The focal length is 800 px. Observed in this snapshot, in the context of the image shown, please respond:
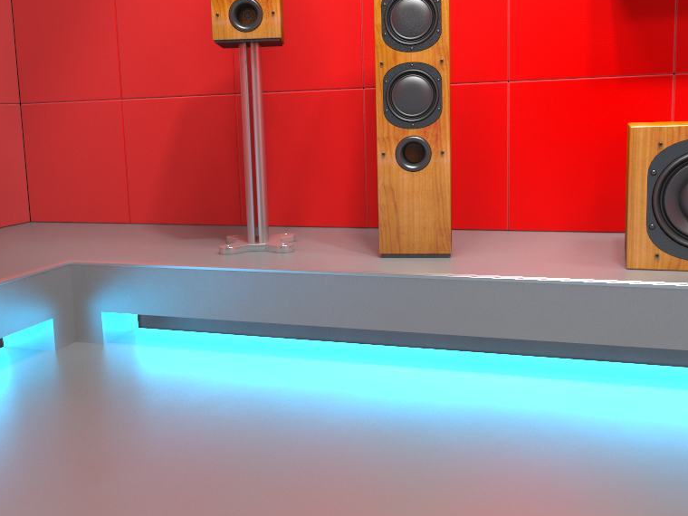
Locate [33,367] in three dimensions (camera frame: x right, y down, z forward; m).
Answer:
(-0.86, 0.30, 2.19)

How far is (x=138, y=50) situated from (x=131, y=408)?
170 centimetres

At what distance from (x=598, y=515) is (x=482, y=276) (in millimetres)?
767

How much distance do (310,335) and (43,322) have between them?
2.59 feet

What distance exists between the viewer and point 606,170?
2626mm

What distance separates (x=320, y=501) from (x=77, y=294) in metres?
1.29

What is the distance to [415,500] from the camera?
1.41 meters

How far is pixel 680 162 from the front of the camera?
1985 mm

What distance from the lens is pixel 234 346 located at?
7.73 ft

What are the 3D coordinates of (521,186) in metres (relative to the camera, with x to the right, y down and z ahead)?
(0.60, -0.24, 2.72)

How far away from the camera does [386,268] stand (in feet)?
7.12

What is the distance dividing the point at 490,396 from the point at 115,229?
1.75 meters

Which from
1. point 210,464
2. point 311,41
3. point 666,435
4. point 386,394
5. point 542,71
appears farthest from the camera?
point 311,41

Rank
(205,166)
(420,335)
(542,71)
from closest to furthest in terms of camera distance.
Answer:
1. (420,335)
2. (542,71)
3. (205,166)

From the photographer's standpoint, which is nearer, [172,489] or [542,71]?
[172,489]

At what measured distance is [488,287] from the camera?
201cm

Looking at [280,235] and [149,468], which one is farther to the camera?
[280,235]

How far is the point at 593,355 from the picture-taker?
216cm

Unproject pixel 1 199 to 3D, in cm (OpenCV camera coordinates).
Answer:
(-140, -24, 321)

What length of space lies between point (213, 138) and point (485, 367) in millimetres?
1465

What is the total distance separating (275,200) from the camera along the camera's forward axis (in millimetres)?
3006

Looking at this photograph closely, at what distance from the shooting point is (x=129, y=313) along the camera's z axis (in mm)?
2357

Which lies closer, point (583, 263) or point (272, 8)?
point (583, 263)
